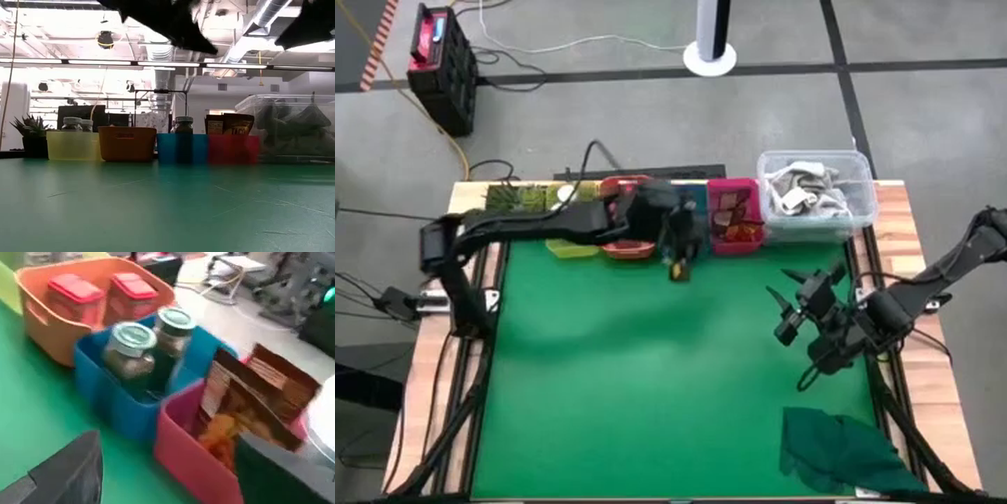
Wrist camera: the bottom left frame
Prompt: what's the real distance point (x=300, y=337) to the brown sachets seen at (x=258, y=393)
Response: around 250.7 cm

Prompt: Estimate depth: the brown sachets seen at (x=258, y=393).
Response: around 33.3 cm

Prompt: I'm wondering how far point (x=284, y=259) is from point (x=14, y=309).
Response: around 306.8 cm

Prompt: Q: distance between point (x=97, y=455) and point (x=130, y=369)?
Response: around 25.9 cm

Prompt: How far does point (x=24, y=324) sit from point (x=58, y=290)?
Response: around 9.8 cm

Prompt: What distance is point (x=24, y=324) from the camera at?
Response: around 49.7 cm

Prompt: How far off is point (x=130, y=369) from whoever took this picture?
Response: around 35.0 cm

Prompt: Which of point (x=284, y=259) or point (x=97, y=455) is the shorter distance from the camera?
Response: point (x=97, y=455)

